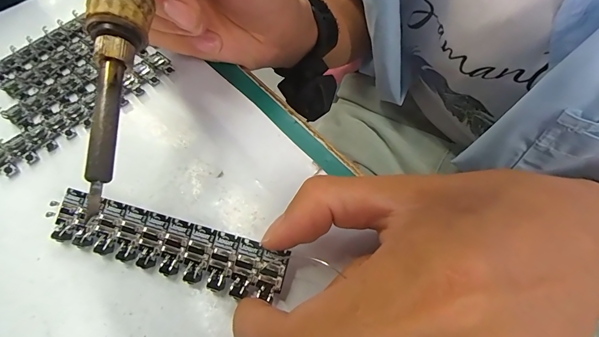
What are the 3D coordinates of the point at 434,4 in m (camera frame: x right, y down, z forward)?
(0.108, -0.131, 0.267)

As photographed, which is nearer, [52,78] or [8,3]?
[52,78]

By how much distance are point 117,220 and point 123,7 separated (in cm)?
8.9

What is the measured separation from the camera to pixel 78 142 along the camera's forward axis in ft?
0.607

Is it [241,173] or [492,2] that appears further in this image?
[492,2]

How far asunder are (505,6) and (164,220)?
0.221 metres

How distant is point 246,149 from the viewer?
0.178 metres

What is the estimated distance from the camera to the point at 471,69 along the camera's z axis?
0.804 ft

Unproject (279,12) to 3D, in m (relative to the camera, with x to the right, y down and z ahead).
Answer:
(-0.011, -0.090, 0.193)

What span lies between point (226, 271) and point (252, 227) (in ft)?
0.080

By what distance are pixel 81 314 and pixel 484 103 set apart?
29.9 cm

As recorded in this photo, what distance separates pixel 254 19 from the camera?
0.189 m

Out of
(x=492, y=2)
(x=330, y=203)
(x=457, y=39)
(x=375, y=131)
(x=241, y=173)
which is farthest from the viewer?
(x=375, y=131)

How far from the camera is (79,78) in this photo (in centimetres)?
20.6

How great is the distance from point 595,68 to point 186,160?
220mm

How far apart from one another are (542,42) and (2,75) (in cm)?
33.6

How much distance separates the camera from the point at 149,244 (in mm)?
147

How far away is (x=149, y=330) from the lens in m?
0.137

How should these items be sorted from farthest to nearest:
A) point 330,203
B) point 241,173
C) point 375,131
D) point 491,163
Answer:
point 375,131 → point 491,163 → point 241,173 → point 330,203

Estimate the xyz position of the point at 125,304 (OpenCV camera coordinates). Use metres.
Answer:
(-0.074, 0.058, 0.142)

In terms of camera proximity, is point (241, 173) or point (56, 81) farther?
point (56, 81)

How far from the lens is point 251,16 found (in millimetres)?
186

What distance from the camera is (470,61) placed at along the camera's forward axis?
0.786 ft
